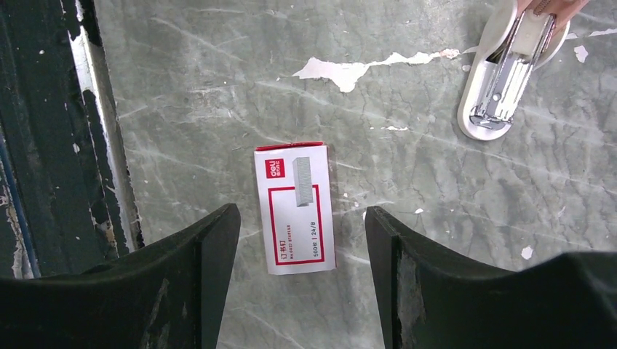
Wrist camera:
For my depth test, please say which of point (523, 35) and point (423, 225) is the farther object. Point (423, 225).
From where this photo was taken, how far away is point (450, 113)? I need it in centimetres. 17.1cm.
Need depth of point (516, 18) from the camera. I need it in centimetres. 14.2cm.
is the camera less than 30cm away from point (238, 214) Yes.
Estimate depth: point (260, 25). I need it in centimetres. 16.8cm.
